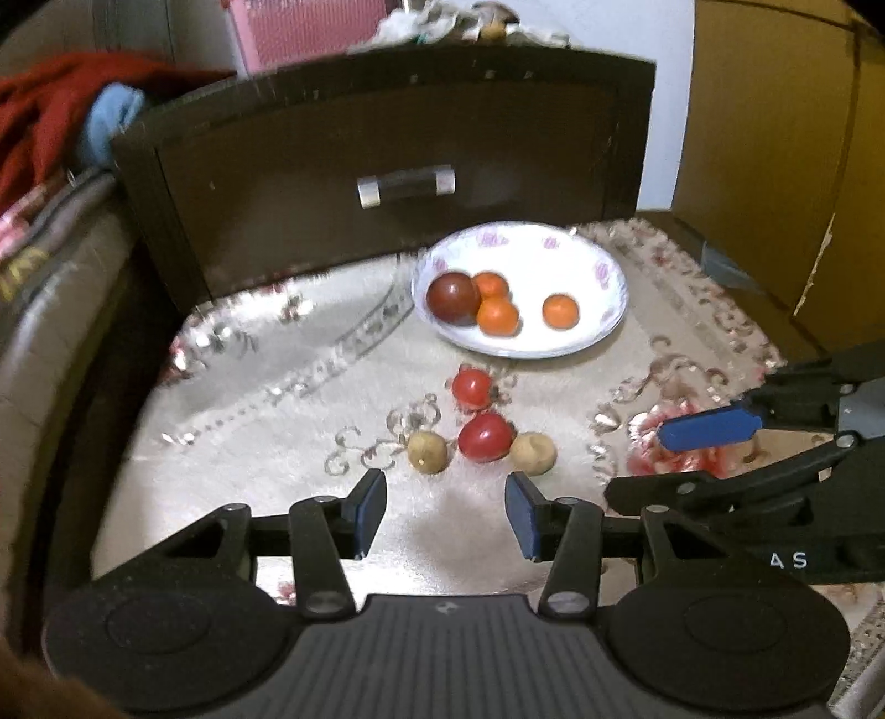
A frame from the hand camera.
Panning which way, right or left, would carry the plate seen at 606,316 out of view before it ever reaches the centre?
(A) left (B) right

(A)

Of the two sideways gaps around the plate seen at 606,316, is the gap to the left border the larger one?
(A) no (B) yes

(B)

